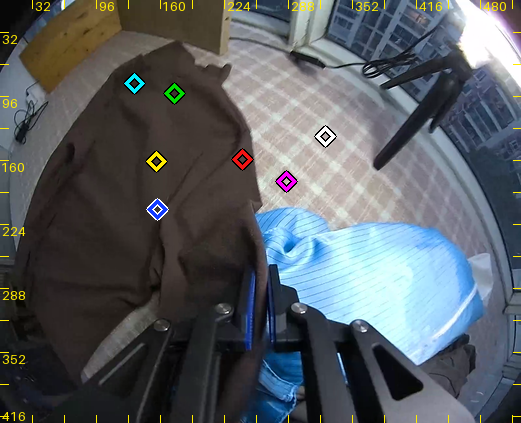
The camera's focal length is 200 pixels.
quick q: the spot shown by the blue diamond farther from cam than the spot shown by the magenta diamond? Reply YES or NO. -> NO
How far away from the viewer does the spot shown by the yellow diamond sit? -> About 19.1 centimeters from the camera.
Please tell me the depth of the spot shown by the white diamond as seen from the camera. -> Looks like 22.6 centimeters.
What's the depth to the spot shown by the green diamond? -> 21.6 centimeters or so.
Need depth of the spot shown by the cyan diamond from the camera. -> It's about 21.0 centimeters away.
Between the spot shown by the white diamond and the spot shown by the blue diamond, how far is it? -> I get 21.0 centimeters.
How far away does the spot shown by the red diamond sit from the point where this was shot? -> Approximately 19.7 centimeters.
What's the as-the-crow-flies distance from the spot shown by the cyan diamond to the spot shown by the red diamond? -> Straight line: 23.0 centimeters.
